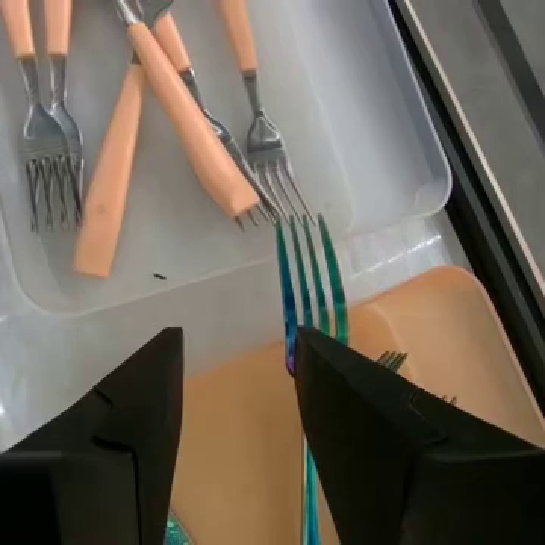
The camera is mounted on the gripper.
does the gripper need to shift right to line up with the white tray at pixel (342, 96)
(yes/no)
yes
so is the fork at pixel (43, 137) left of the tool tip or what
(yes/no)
yes
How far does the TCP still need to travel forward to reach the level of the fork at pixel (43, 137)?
15.8 centimeters
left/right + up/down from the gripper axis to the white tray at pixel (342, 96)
right 6.6 centimeters, up 5.1 centimeters
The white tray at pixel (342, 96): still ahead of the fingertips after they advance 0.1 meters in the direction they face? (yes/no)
yes
